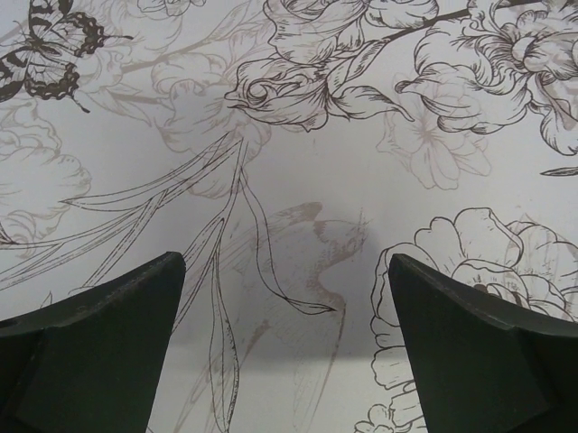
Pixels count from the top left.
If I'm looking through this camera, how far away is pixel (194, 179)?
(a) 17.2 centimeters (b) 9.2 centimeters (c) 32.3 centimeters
a
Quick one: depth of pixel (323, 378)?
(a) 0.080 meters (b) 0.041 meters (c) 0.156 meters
c
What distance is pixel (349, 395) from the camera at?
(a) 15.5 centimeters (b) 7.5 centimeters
a
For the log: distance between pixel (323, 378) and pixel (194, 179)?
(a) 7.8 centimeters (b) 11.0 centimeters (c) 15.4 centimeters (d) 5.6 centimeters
b
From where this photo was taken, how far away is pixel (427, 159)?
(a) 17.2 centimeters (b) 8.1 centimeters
a
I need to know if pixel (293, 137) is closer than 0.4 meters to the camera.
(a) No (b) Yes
b
